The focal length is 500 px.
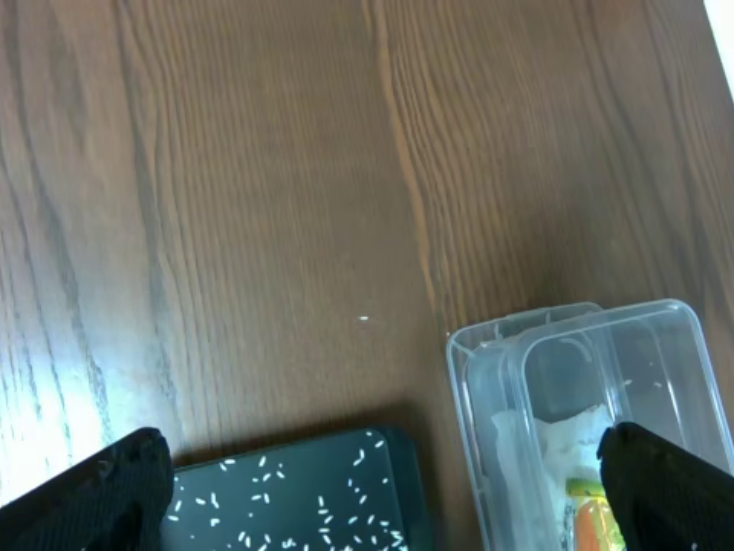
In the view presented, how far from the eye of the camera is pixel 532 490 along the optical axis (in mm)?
333

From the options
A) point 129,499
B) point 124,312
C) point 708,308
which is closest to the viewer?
point 129,499

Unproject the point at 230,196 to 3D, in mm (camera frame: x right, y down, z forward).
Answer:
(-100, -58, 368)

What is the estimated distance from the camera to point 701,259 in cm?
43.9

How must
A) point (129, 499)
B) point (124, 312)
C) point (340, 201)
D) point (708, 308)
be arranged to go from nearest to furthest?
point (129, 499)
point (124, 312)
point (340, 201)
point (708, 308)

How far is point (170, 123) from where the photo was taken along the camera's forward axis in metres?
0.37

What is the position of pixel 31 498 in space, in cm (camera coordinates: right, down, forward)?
(-4.5, 3.0, 6.7)

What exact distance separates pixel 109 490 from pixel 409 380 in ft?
1.01

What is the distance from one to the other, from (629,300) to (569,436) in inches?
5.35

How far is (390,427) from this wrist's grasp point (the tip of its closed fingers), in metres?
0.28

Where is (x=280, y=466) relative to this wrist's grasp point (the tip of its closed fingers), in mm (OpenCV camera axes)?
(-60, 94, 240)

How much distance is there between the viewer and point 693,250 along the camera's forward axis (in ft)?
1.44

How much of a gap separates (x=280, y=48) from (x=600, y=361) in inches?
14.04

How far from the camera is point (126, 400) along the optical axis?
333 millimetres

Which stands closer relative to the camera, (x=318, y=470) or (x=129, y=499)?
(x=129, y=499)

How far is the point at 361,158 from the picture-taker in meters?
0.39

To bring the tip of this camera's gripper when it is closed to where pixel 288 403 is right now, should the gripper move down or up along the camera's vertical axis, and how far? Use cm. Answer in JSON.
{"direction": "down", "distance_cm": 5.6}

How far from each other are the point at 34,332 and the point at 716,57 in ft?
2.10

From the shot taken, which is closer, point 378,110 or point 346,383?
point 346,383

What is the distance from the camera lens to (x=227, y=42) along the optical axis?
38.6cm

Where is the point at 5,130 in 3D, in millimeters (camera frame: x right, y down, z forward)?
(-248, -99, 345)

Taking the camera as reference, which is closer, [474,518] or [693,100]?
[474,518]

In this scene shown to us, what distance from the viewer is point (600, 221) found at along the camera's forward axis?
0.42m

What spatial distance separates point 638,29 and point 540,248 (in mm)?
251

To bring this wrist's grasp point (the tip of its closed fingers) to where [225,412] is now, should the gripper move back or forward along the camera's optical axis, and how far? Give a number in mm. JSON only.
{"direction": "forward", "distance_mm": 248}

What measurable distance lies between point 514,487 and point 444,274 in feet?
0.53

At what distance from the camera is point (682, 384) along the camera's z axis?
323mm
